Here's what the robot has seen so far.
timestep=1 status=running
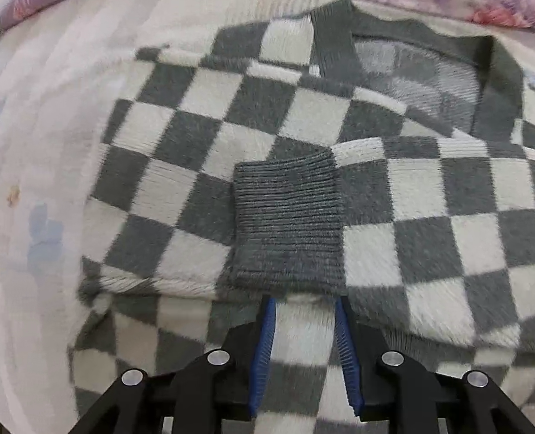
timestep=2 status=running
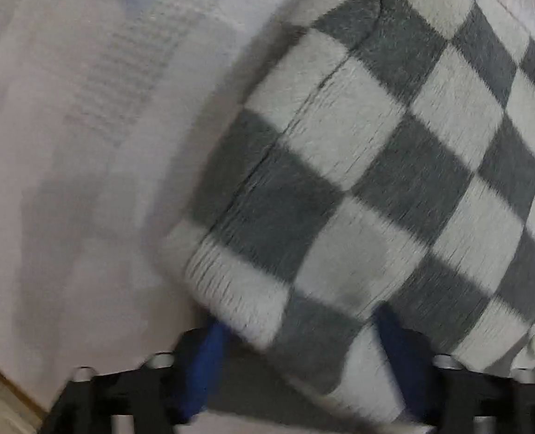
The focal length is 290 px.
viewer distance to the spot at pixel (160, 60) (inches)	4.9
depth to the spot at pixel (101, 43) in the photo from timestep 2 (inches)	4.7
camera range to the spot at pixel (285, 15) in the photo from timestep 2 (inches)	5.0
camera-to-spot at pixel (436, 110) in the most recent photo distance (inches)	5.0
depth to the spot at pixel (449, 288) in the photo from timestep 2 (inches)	5.6
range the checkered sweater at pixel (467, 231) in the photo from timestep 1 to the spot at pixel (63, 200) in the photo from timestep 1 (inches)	15.7
